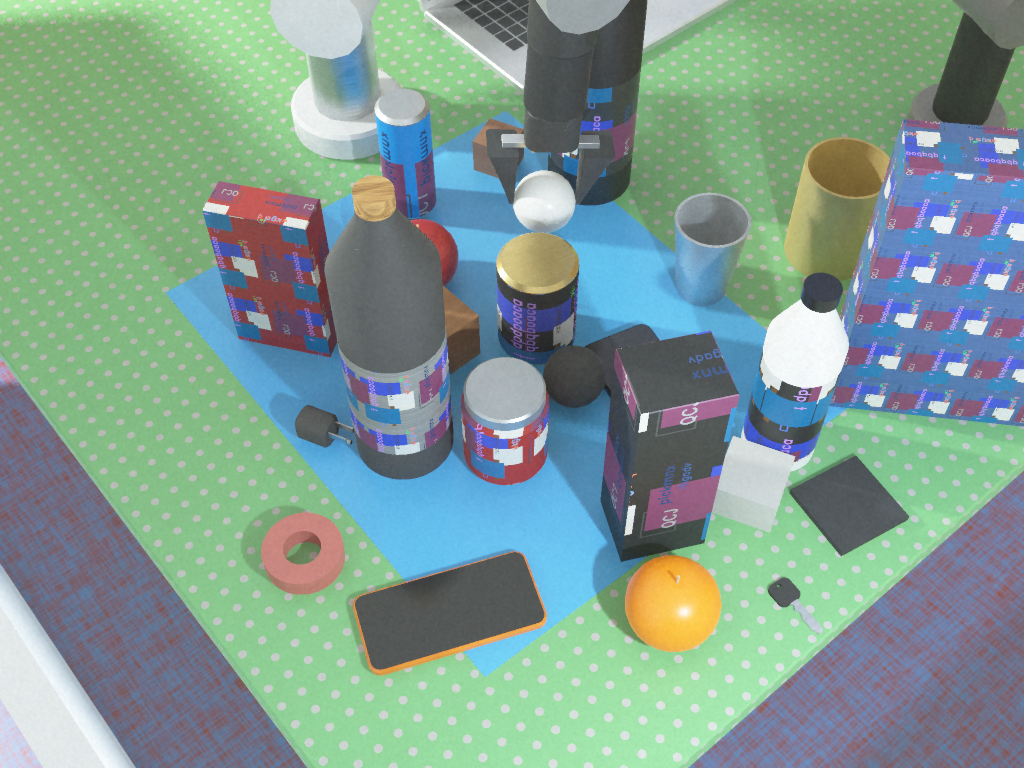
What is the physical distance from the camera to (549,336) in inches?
45.04

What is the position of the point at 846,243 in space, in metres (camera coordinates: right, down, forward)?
(0.321, -0.135, 1.198)

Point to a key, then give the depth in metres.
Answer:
[791, 598], 1.030 metres

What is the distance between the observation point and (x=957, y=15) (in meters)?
1.495

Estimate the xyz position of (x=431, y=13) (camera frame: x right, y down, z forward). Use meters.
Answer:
(-0.096, -0.440, 1.482)

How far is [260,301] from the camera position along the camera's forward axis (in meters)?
1.143

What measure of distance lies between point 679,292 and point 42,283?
0.633 meters

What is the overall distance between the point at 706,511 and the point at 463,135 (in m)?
0.558

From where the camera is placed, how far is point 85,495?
1917 mm

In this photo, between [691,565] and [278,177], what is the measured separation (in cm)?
64.0

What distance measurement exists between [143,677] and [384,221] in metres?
1.085

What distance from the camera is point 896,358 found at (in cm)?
108.3

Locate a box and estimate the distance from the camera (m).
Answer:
(273, 266), 1.097 m

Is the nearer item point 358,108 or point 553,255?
point 553,255

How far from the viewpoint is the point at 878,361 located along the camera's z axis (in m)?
1.090

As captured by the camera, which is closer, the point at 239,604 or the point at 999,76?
the point at 239,604

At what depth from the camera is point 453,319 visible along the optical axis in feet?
3.747

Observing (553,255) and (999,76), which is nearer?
(553,255)

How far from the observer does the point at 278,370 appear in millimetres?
1178
